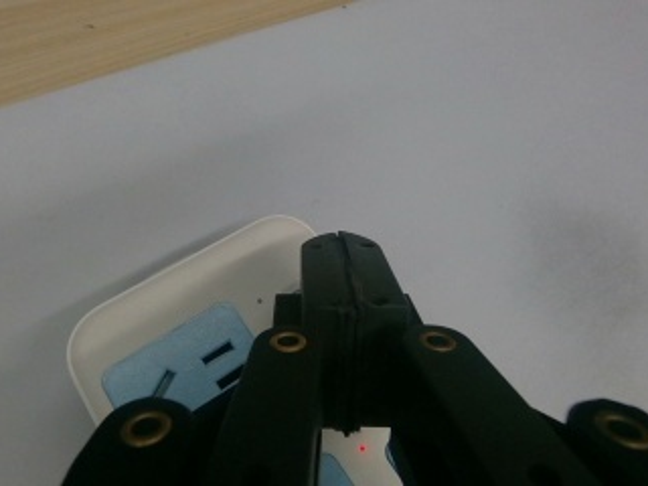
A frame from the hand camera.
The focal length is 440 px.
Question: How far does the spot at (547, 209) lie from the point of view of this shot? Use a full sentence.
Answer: The spot at (547, 209) is at a depth of 18.8cm.

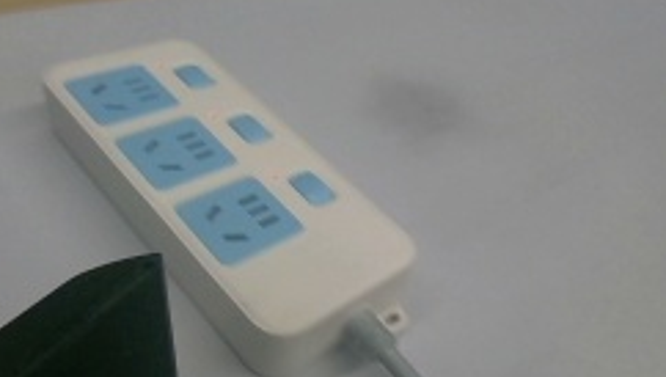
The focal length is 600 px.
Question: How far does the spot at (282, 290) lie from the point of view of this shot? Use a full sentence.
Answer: The spot at (282, 290) is at a depth of 19.8cm.

